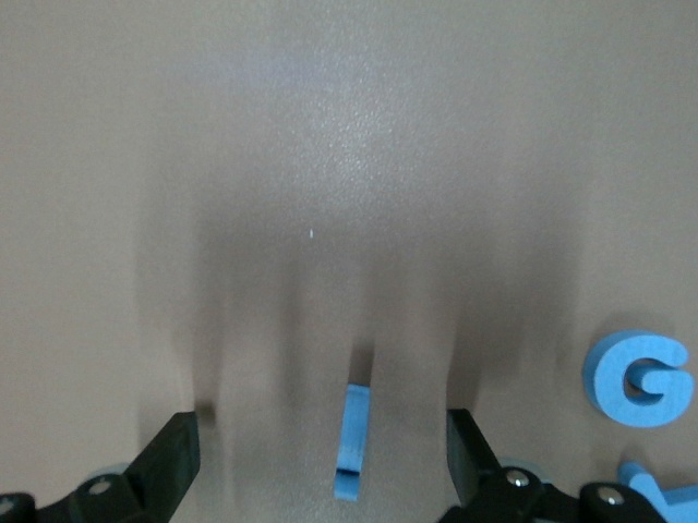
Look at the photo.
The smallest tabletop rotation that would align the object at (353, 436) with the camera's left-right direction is 83 deg.
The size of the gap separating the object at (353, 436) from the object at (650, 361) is 7.4 centimetres.
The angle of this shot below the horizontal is 84 deg.
